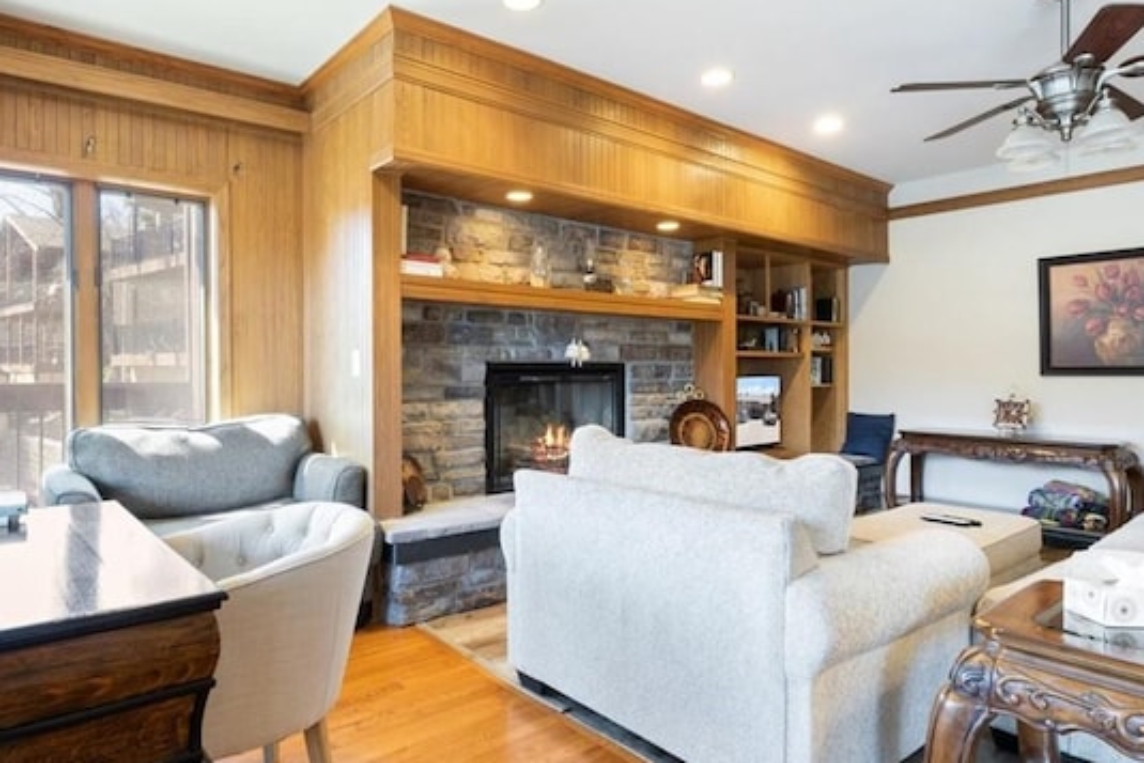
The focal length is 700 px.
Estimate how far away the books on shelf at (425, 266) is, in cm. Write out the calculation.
Edges: (400, 264), (444, 267)
Real span across the line of sight ≈ 22.4 cm
Span in the image = √((444 - 400)² + (267 - 264)²) = 44 px
Depth = focal length × real span / span in the image = 700 × 22.4 / 44 = 356.4 cm
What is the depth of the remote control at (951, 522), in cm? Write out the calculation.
Edges: (920, 517), (982, 525)
Real span across the line of sight ≈ 29.5 cm
Span in the image = √((982 - 920)² + (525 - 517)²) = 63 px
Depth = focal length × real span / span in the image = 700 × 29.5 / 63 = 327.8 cm
